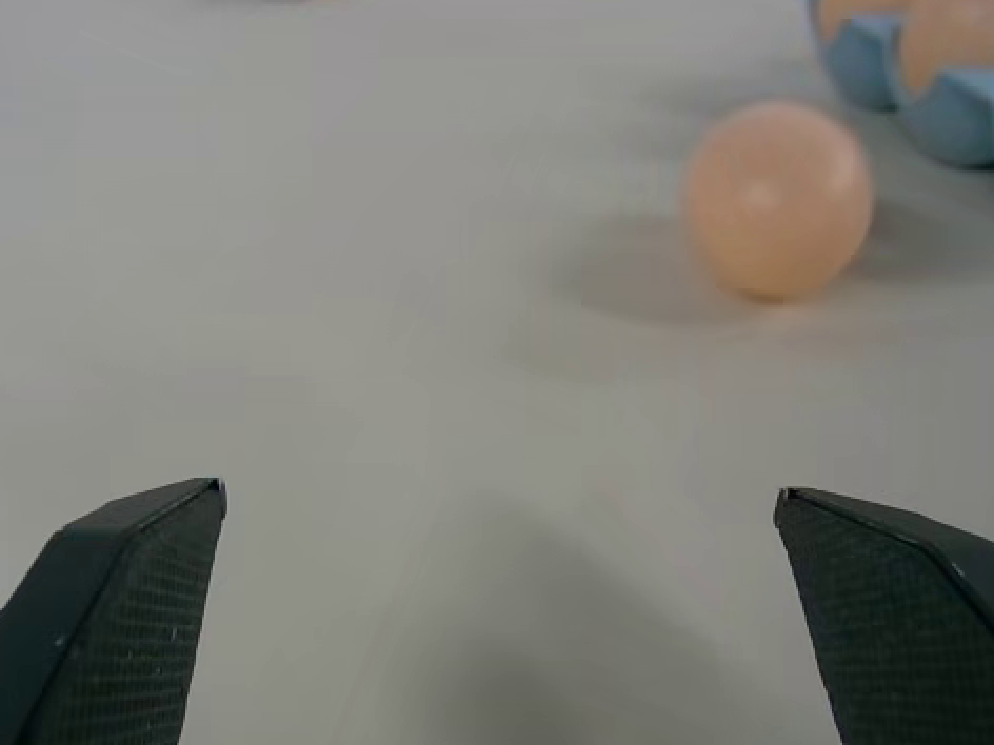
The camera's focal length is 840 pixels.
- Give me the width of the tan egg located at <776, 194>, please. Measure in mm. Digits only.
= 38
